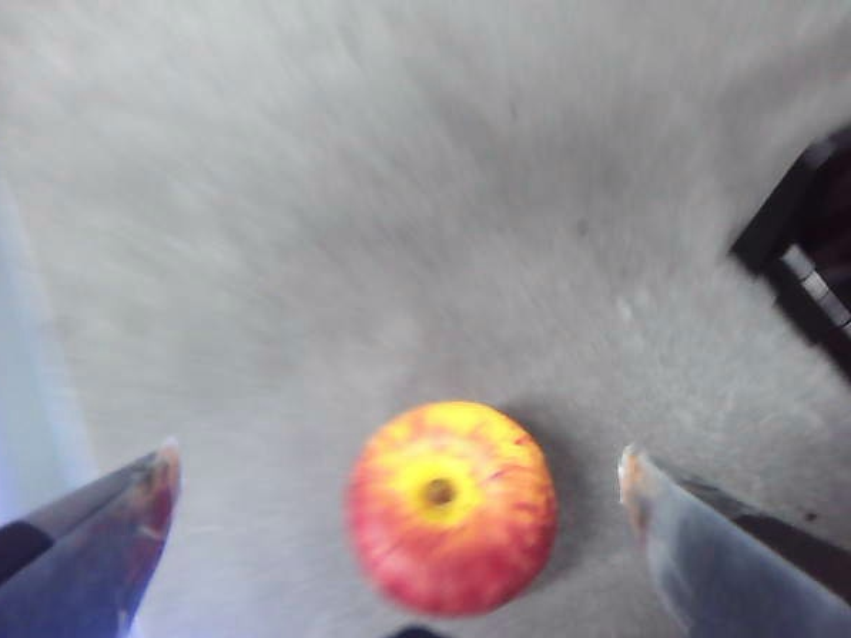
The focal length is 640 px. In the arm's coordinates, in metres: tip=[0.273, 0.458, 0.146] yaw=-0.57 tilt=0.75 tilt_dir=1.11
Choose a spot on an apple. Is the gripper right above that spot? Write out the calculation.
Apple: pixel (449, 492)
Where the gripper would land: (422, 503)
Error right in the image ≈ 0.007 m
Error up in the image ≈ 0.003 m
Image right, in the arm's axes = (cos(yaw), sin(yaw)) = (cos(-0.57), sin(-0.57)) = (0.842, -0.540)
Image up, in the arm's axes = (-sin(yaw), cos(yaw)) = (0.540, 0.842)
Move = error right * image right + error up * image up = 0.007 * (0.842, -0.540) + 0.003 * (0.540, 0.842) = (0.008, -0.001) m
Goal = tip + move = (0.273, 0.458) + (0.008, -0.001) = (0.281, 0.457) m
Length of the move = sqrt(0.008^2 + (-0.001)^2) = 0.008 m
Lined up (within 0.02 m)? 0.008 < 0.02, so yes
